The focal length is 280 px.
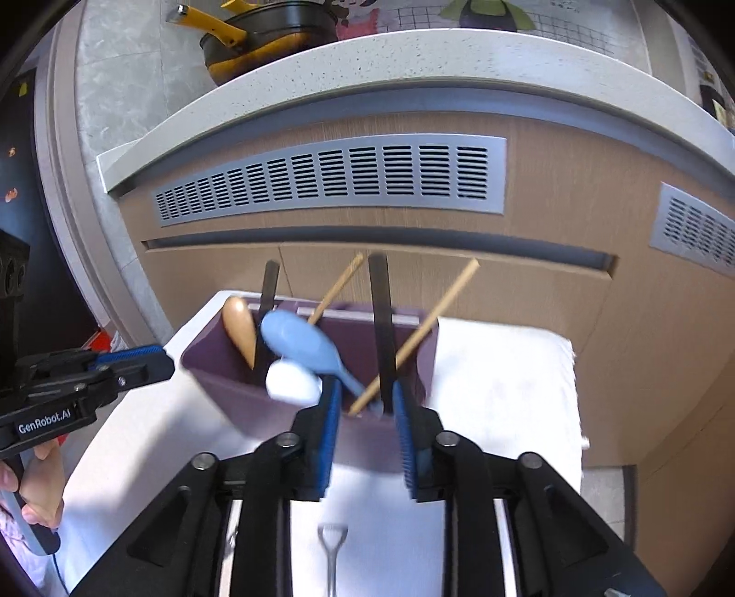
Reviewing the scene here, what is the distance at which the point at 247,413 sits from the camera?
0.187 metres

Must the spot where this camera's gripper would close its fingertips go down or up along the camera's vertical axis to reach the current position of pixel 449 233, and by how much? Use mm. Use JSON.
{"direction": "up", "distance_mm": 121}

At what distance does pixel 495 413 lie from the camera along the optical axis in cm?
22.7

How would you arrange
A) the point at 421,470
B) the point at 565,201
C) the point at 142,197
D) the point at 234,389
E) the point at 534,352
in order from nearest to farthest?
the point at 421,470, the point at 234,389, the point at 565,201, the point at 534,352, the point at 142,197

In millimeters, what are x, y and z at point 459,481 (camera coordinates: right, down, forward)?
(23, 42, 59)

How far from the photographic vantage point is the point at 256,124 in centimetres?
26.8

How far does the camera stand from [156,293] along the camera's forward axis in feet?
1.989

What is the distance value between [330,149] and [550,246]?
25.9 cm

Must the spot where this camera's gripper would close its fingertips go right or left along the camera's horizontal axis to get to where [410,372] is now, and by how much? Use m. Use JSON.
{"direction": "right", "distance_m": 0.029}

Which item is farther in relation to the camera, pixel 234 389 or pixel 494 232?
pixel 494 232

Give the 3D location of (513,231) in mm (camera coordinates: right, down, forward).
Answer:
(152, -83, 255)

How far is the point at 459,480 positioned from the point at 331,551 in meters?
0.171

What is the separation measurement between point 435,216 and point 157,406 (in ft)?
1.308

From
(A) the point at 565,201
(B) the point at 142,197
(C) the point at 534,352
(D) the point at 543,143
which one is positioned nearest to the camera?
(D) the point at 543,143

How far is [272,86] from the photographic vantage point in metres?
0.213

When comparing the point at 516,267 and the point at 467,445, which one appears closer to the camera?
the point at 467,445

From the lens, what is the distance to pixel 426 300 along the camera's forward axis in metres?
0.345

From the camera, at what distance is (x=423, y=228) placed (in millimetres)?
298

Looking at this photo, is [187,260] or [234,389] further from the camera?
[187,260]

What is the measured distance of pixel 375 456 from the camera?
17.6 centimetres

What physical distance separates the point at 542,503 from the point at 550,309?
0.304 metres

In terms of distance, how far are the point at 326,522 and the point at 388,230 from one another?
29.8 centimetres

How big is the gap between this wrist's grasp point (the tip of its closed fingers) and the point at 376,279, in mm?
77

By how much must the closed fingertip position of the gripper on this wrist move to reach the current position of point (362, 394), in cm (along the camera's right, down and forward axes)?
(-0.4, 2.5, 7.5)

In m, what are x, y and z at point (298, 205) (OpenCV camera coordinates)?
(-0.083, -0.131, 0.323)

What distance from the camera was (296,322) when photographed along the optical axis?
193 mm

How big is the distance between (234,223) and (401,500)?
15.98 inches
